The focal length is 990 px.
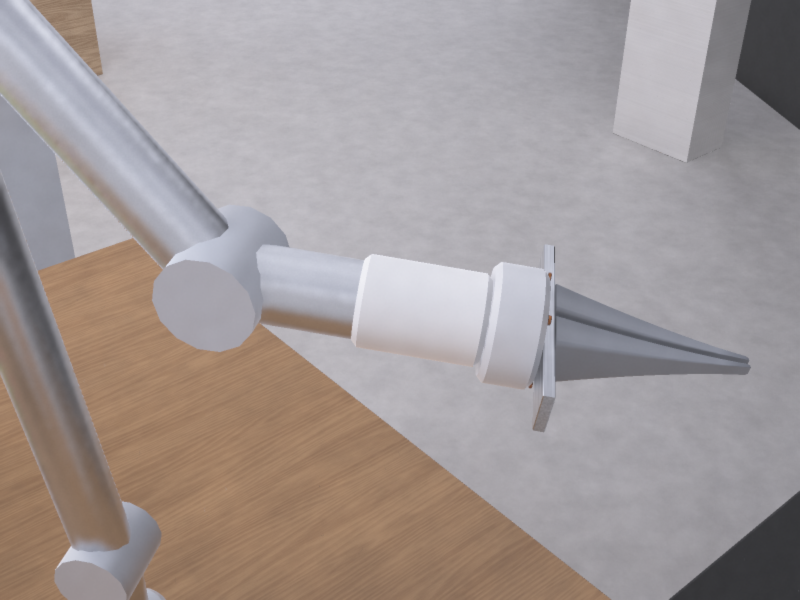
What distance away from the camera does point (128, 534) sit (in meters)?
0.691

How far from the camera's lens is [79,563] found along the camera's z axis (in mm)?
669

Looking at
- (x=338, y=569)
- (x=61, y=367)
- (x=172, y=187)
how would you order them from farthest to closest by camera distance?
(x=338, y=569), (x=61, y=367), (x=172, y=187)

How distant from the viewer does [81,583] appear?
0.681m

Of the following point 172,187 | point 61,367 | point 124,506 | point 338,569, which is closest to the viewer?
point 172,187

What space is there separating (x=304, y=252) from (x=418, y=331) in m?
0.071

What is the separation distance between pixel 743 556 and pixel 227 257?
845 mm

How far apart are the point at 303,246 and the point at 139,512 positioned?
195.0cm

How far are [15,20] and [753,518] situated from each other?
66.00 inches

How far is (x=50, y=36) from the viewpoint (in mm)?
477

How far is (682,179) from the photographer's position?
3001mm

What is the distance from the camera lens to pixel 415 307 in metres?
0.485

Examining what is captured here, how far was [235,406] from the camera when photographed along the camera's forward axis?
1.008 m

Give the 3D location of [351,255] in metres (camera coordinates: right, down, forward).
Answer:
(-0.127, -0.117, 2.601)

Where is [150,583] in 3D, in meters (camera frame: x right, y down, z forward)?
(-0.205, 0.233, 0.816)

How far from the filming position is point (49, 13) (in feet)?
11.340

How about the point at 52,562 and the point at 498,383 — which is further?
the point at 52,562

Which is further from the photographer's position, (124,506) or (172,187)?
(124,506)

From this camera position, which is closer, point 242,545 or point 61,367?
point 61,367

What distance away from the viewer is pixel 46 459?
0.633m

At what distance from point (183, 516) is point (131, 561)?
7.63 inches

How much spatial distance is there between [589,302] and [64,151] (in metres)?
0.273

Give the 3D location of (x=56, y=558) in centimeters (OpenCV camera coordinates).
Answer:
(-29.0, 21.8, 83.7)
